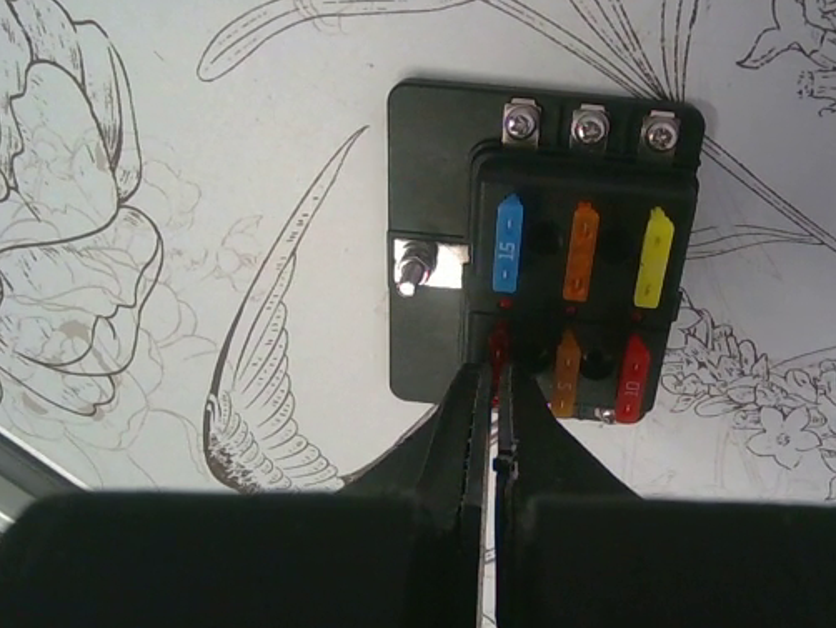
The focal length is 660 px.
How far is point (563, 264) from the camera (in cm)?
14.8
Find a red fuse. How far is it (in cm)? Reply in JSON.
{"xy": [638, 358], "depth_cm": 15.4}
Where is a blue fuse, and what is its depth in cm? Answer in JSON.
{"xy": [508, 214], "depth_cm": 13.9}
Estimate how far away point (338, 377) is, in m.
0.187
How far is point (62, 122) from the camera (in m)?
0.159
